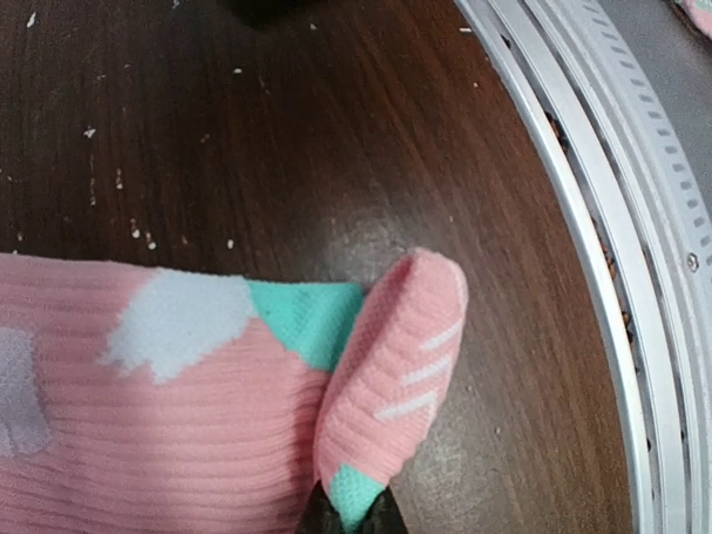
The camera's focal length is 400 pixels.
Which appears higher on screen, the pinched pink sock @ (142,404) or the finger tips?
The pinched pink sock @ (142,404) is higher in the shot.
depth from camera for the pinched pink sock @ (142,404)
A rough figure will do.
The camera sees the pinched pink sock @ (142,404) at a depth of 76 mm.
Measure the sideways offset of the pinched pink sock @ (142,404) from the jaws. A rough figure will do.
To line the gripper up with the pinched pink sock @ (142,404), it needs to move 46 mm left.
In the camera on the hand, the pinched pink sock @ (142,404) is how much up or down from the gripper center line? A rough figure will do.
According to the wrist camera, the pinched pink sock @ (142,404) sits relative to the claw's center line at 33 mm up.
